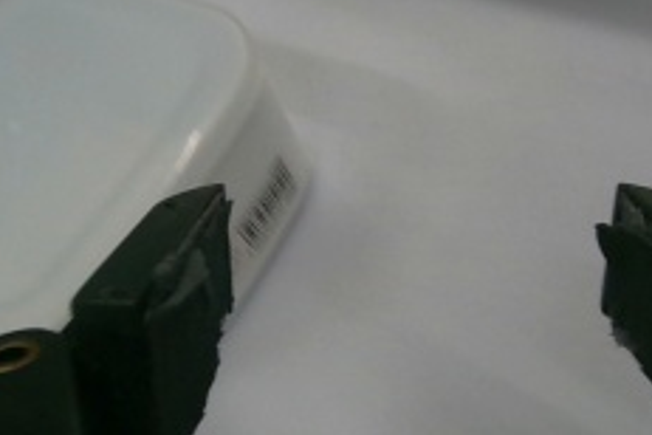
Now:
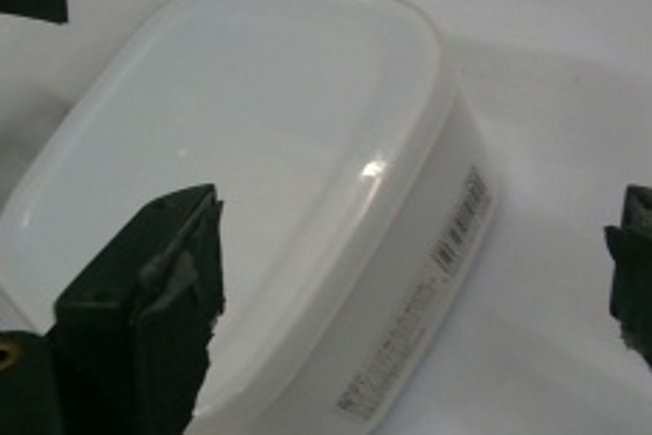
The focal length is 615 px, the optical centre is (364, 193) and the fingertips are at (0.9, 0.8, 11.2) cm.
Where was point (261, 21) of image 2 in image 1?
[98, 13]
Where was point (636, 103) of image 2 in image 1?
[434, 118]
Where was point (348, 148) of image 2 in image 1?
[164, 131]
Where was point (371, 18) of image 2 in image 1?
[195, 21]
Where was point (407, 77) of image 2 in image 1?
[219, 74]
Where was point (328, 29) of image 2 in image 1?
[158, 27]
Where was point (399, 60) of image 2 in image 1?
[214, 59]
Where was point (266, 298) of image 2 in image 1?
[76, 256]
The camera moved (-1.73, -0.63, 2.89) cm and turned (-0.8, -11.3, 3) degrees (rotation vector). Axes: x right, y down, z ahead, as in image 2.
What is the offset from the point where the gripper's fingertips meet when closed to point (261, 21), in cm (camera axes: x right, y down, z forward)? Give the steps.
Same point in image 1: (98, 13)
Lens distortion: small
With the camera's turn undone = (98, 13) rotated by (0.8, 11.3, -3) degrees = (223, 26)
Shift in x = 223 − 261 = -38 px
Pixels from centre = 223 − 364 = -141 px
Depth = (focal length × move right − pixels from centre × move ahead) ÷ shift = (615 × (-1.73) − (-141) × 2.89) ÷ (-38) = (-1063.95 − (-407.49)) ÷ (-38) = -656.46 ÷ (-38) = 17.3 cm
Right of the camera = (x − centre x) × depth ÷ focal length = (261 − 364) × 17.3 ÷ 615 = -2.9 cm
Down from the camera = (y − centre y) × depth ÷ focal length = (21 − 193) × 17.3 ÷ 615 = -4.8 cm
From the fingertips = (right, down, depth) − fingertips = (-2.9, -4.8, 17.3) − (0.9, 0.8, 11.2) = (-3.8, -5.6, 6.1) cm
Between the fingers? no
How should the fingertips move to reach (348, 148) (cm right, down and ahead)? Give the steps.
Same point in image 1: (164, 131)
Lens distortion: small
With the camera's turn undone = (164, 131) rotated by (0.8, 11.3, -3) degrees = (288, 132)
Shift in x = 288 − 348 = -60 px
Pixels from centre = 288 − 364 = -76 px
Depth = (focal length × move right − pixels from centre × move ahead) ÷ shift = (615 × (-1.73) − (-76) × 2.89) ÷ (-60) = (-1063.95 − (-219.64)) ÷ (-60) = -844.31 ÷ (-60) = 14.1 cm
Right of the camera = (x − centre x) × depth ÷ focal length = (348 − 364) × 14.1 ÷ 615 = -0.4 cm
Down from the camera = (y − centre y) × depth ÷ focal length = (148 − 193) × 14.1 ÷ 615 = -1.0 cm
From the fingertips = (right, down, depth) − fingertips = (-0.4, -1.0, 14.1) − (0.9, 0.8, 11.2) = (-1.3, -1.8, 2.9) cm
Between the fingers? no
